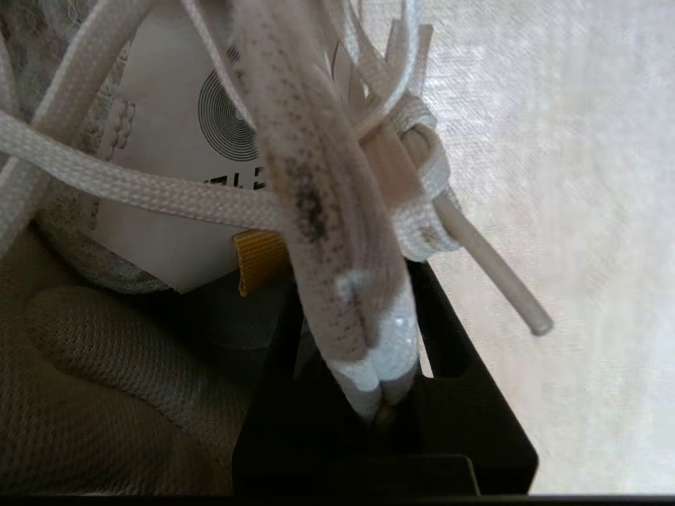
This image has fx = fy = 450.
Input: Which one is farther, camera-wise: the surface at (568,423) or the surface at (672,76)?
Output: the surface at (568,423)
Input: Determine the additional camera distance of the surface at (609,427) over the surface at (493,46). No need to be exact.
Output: around 3 inches
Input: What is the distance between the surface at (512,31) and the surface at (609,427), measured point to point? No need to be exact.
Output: around 9 inches
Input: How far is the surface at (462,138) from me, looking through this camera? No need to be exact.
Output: around 8 inches
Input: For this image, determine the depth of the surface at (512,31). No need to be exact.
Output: around 7 inches
